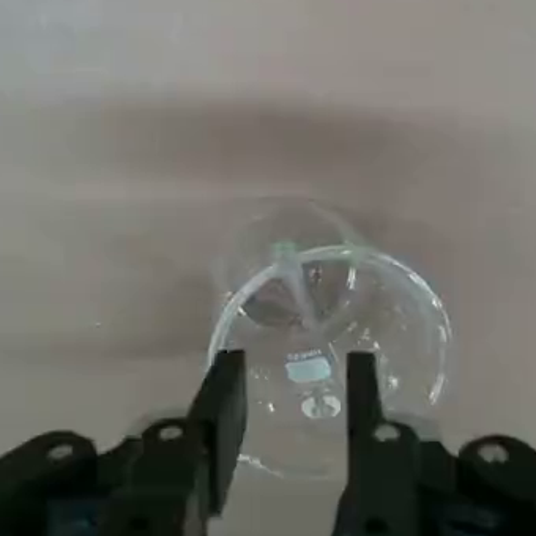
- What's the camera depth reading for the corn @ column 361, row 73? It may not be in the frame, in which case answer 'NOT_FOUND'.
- NOT_FOUND
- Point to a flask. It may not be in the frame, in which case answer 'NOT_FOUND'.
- column 330, row 352
